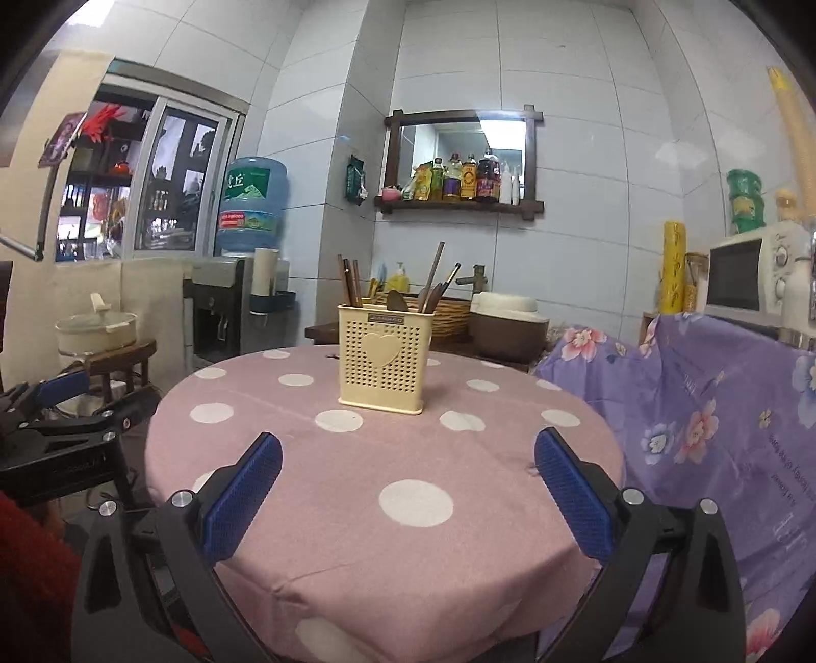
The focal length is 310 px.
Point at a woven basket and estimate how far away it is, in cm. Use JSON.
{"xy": [452, 314], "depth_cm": 99.5}
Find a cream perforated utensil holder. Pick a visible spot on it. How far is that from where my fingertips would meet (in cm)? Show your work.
Where the fingertips would meet: at (411, 429), depth ~ 12.9 cm
Cream perforated utensil holder: at (383, 346), depth ~ 45.3 cm
Ahead = object depth - fingertip depth = 45.3 - 12.9 = 32.4 cm
Right of the fingertips ~ -3.8 cm
Down from the fingertips ~ -3.2 cm
Distance = sqrt(ahead**2 + right**2 + down**2) = sqrt(32.4**2 + (-3.8)**2 + (-3.2)**2) = 32.8 cm
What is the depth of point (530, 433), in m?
0.42
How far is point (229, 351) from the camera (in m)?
1.02
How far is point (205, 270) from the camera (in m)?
1.00
